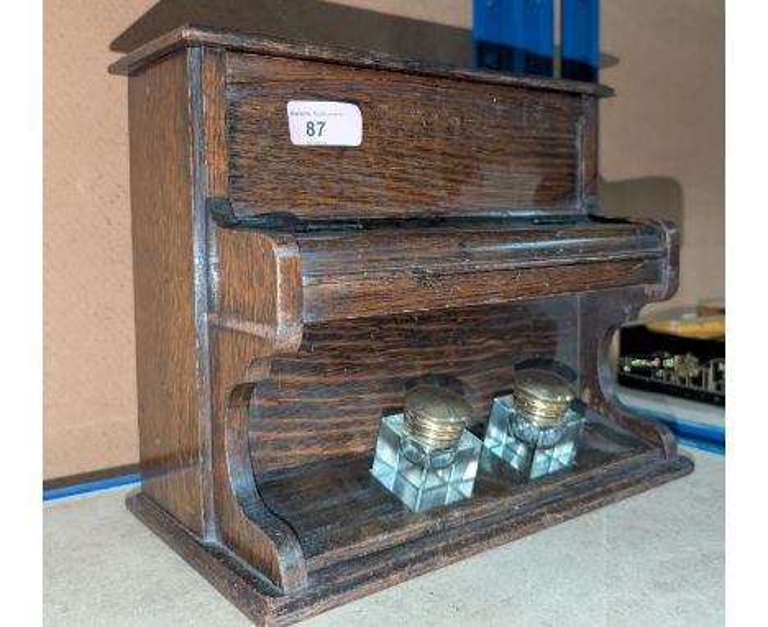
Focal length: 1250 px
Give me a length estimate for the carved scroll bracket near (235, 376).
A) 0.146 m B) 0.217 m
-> A
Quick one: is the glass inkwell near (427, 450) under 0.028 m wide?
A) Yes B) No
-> B
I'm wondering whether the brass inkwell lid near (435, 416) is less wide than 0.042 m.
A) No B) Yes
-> B
